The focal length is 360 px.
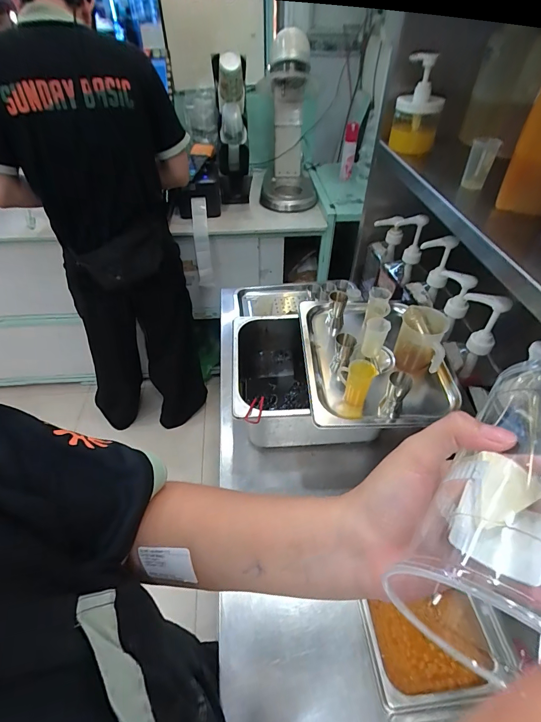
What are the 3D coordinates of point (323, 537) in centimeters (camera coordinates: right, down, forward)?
(3.2, 10.5, 21.4)

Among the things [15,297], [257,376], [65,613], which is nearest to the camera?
[65,613]

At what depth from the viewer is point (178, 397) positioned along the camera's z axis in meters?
1.691

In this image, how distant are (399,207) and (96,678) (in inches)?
37.48

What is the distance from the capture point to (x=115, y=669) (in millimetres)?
188

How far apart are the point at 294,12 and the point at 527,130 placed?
4.357 ft

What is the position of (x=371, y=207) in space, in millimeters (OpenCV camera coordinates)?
(260, -395, 922)

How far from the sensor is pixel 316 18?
4.834 feet

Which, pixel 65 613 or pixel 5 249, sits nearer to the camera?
pixel 65 613

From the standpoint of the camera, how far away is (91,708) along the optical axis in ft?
0.572

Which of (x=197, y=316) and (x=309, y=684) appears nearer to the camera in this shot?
(x=309, y=684)

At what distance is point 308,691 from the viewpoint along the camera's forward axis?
0.463 metres

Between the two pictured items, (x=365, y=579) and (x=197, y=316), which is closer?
(x=365, y=579)

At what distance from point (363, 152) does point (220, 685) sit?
159.6 cm

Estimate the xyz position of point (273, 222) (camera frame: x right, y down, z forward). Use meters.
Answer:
(0.010, -0.520, 1.348)

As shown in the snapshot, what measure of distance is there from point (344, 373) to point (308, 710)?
449mm

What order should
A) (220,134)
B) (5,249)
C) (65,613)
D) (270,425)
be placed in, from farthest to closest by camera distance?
(5,249) > (220,134) > (270,425) > (65,613)

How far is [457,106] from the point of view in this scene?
74.1 cm

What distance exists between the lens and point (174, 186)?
1209mm

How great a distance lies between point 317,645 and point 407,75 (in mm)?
970

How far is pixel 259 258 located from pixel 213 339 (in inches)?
23.10

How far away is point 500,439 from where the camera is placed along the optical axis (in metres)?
0.179

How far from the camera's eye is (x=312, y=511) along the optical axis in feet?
0.756
